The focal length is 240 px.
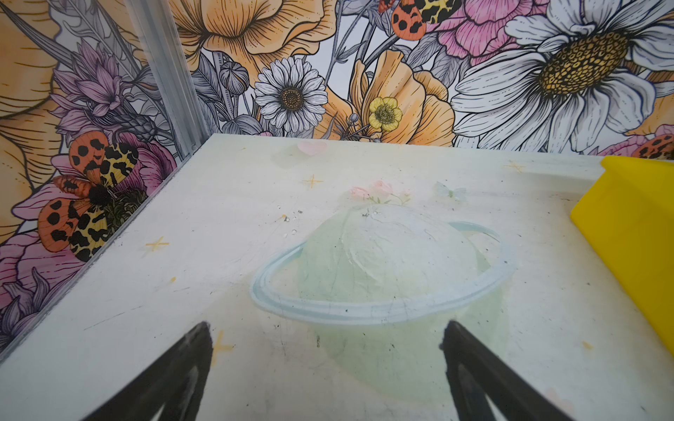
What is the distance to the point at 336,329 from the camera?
0.198 metres

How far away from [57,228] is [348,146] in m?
0.387

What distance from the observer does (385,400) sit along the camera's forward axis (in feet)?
0.538

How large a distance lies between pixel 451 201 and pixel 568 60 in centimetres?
27.0

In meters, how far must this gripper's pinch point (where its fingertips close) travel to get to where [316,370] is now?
0.106

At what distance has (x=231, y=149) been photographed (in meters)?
0.403

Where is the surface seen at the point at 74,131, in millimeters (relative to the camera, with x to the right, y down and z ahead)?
(-291, -77, 268)

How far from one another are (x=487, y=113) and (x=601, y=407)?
37.2cm

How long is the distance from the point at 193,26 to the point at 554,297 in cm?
56.3

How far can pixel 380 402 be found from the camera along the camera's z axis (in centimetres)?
16.4

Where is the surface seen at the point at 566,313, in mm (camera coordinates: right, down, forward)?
(211, 92, 211)

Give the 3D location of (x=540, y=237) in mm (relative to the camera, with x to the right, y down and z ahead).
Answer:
(248, 37, 278)

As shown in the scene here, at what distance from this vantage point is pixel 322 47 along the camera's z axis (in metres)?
0.368

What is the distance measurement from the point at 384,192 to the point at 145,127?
376 millimetres

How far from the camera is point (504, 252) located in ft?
0.858

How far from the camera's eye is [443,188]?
0.342 m

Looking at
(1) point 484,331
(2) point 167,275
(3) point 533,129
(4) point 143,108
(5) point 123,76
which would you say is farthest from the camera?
(3) point 533,129

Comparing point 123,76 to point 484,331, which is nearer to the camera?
point 484,331

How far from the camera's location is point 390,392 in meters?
0.168

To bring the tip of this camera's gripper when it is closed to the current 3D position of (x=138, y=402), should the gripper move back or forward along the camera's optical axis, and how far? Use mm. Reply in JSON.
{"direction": "back", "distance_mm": 34}

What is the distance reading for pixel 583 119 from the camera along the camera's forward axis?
1.290 feet

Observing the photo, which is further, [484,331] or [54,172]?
[54,172]

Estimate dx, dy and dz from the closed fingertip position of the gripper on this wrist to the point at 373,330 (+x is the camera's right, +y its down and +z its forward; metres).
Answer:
(0.037, 0.048, 0.104)

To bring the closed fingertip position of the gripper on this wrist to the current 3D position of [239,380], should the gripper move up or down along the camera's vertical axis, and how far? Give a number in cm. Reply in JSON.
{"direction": "down", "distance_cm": 6.9}

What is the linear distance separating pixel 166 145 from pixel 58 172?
0.557 feet

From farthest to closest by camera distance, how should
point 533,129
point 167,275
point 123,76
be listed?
point 533,129 > point 123,76 > point 167,275

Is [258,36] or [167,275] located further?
[258,36]
